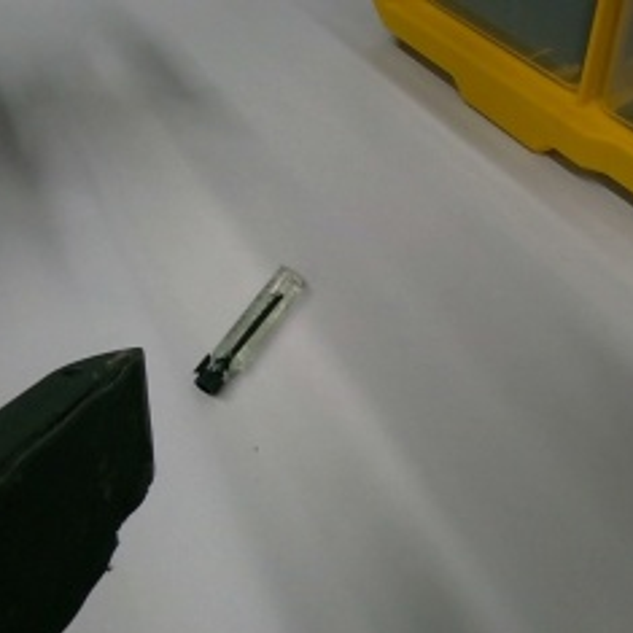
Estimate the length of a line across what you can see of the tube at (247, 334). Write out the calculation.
Real span ≈ 5.4 cm
Edge pixels: (201, 390), (298, 274)
Span in pixels = √((298 - 201)² + (390 - 274)²) = 151 px
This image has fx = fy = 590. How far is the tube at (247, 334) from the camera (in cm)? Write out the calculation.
Distance from the camera = focal length × real span / span in pixels = 590 × 5.4 / 151 = 21.1 cm
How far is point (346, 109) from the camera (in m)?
0.280
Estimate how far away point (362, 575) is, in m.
0.155
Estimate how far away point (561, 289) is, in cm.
20.5
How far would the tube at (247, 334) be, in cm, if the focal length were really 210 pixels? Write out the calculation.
Distance from the camera = focal length × real span / span in pixels = 210 × 5.4 / 151 = 7.5 cm
